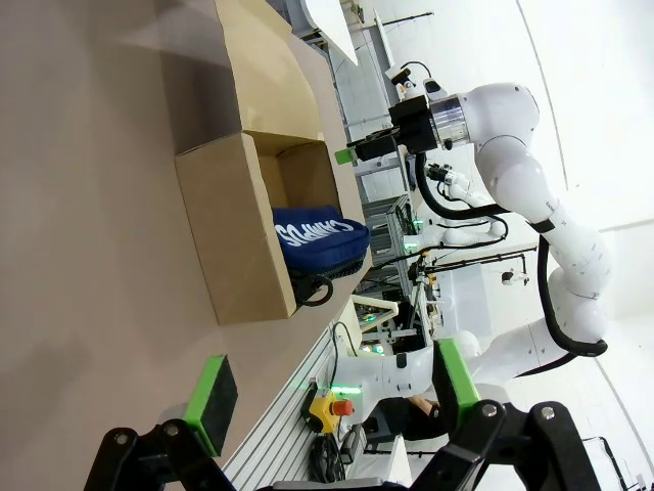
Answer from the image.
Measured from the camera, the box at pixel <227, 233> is 344 millimetres away.
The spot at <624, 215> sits 3180 millimetres from the camera.
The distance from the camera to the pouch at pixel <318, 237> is 432 millimetres.
